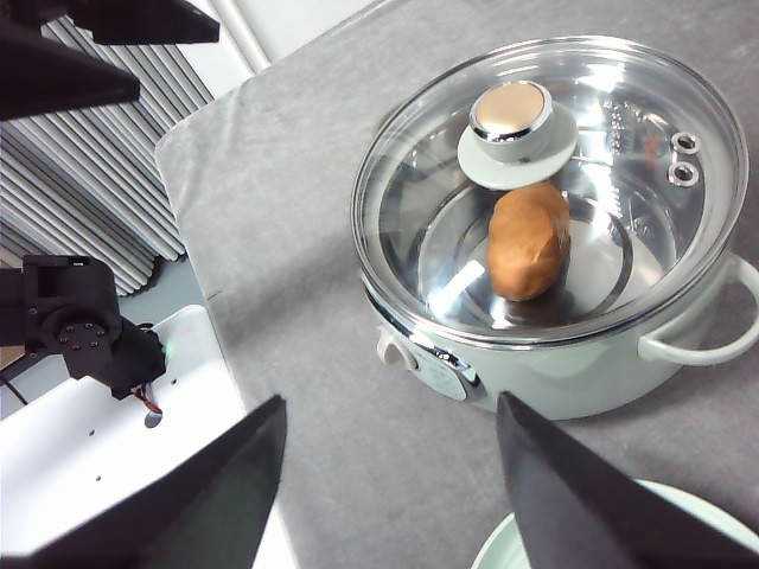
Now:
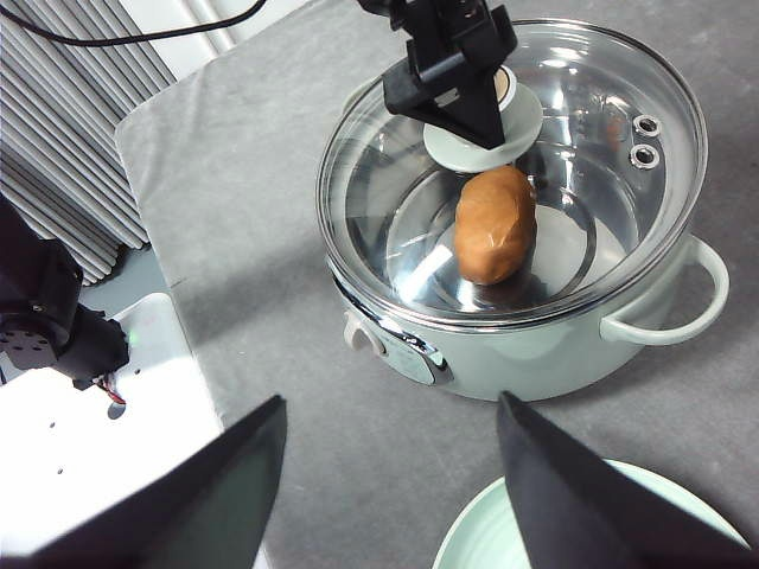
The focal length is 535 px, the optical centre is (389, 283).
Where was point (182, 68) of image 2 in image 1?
[220, 88]
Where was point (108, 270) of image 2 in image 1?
[144, 281]
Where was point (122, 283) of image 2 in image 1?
[159, 294]
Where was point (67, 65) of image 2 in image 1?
hidden
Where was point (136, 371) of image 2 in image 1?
[173, 381]
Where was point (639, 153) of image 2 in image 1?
[678, 171]
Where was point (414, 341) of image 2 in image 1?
[447, 357]
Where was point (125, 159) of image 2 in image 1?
[164, 175]
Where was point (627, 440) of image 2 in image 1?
[665, 462]
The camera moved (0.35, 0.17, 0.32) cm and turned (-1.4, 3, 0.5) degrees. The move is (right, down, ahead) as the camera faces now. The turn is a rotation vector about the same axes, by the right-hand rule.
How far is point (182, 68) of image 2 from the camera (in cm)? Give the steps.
Same point in image 1: (220, 88)
Lens distortion: small
With the camera's turn undone = (220, 88) rotated by (1.4, -3, -0.5) degrees = (185, 71)
Shift in x = 185 - 182 = 3 px, too small to triangulate
Estimated depth ≈ 143.2 cm
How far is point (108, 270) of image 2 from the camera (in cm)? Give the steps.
Same point in image 1: (144, 281)
Lens distortion: small
With the camera's turn undone = (144, 281) rotated by (1.4, -3, -0.5) degrees = (109, 270)
Shift in x = 109 - 108 = 1 px, too small to triangulate
Estimated depth ≈ 169.0 cm
